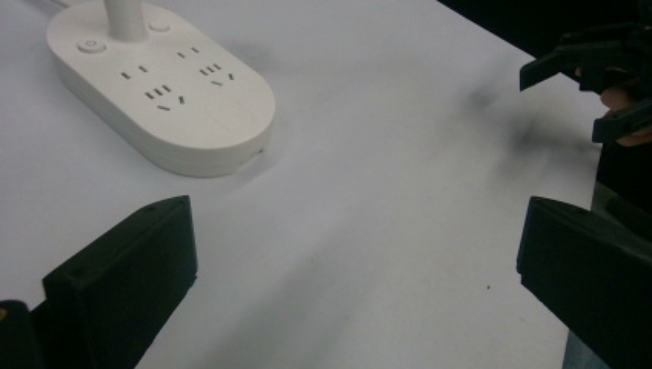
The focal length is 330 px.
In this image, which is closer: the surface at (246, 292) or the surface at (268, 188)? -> the surface at (246, 292)
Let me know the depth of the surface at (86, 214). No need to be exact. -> about 192 mm
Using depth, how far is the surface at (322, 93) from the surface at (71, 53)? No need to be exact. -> about 192 mm
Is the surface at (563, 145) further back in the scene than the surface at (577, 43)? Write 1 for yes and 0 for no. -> 1
